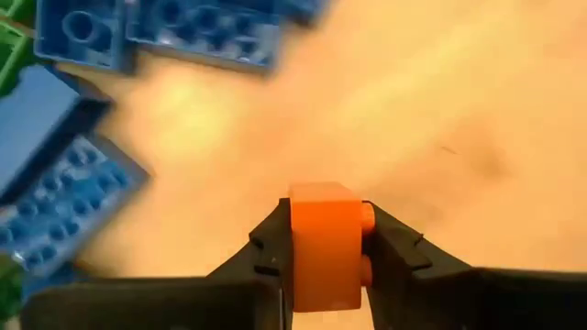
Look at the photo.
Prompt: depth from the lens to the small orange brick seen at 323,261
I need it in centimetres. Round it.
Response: Roughly 8 cm.

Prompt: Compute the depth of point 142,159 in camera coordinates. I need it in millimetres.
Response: 154 mm, roughly.

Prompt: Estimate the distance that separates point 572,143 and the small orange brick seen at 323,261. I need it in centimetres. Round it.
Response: 20 cm

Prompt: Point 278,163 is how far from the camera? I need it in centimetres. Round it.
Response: Looks like 16 cm.

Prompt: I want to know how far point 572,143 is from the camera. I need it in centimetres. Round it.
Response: The depth is 18 cm.

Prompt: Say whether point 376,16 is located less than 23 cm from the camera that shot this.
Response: Yes.

